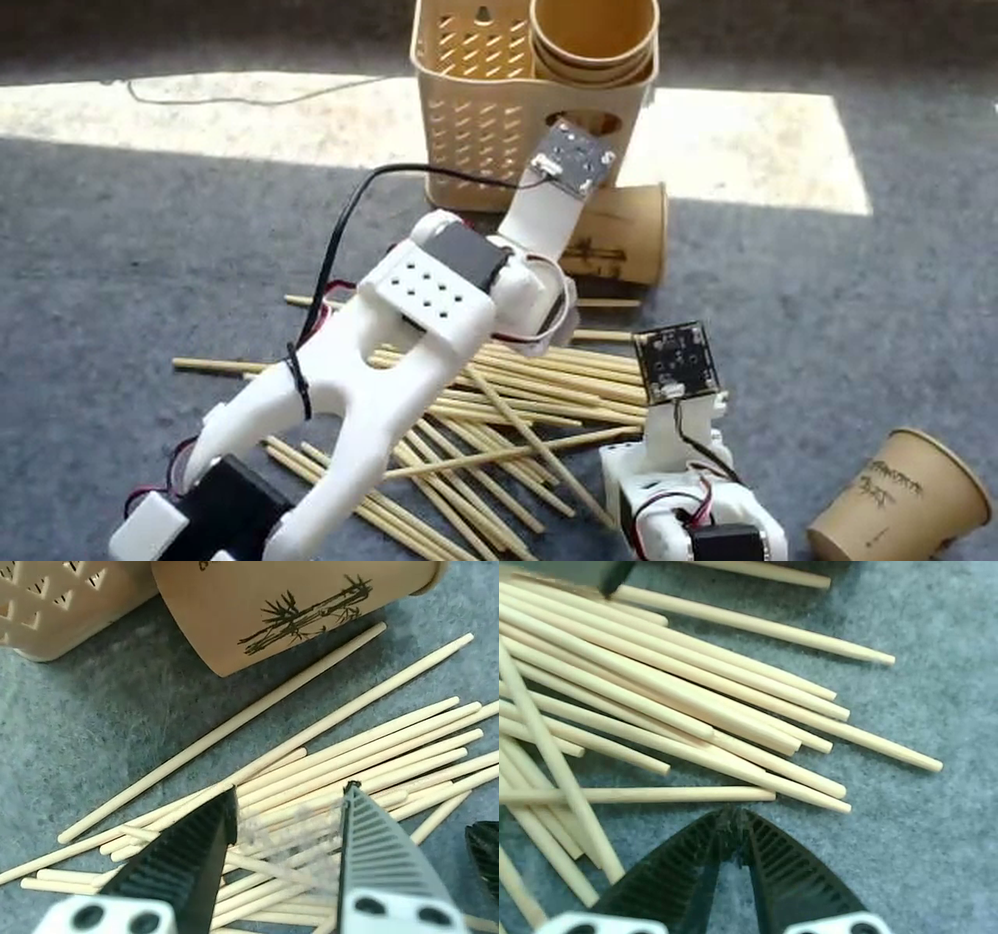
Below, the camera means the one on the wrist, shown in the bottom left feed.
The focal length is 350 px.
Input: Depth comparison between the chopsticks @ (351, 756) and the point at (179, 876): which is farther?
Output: chopsticks @ (351, 756)
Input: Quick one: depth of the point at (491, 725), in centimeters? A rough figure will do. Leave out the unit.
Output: 17
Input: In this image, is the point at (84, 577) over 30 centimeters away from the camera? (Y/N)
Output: N
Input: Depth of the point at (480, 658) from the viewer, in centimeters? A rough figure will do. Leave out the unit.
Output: 17
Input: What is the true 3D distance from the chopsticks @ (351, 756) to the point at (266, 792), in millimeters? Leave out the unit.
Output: 44
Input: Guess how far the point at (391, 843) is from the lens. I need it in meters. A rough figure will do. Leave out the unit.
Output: 0.10
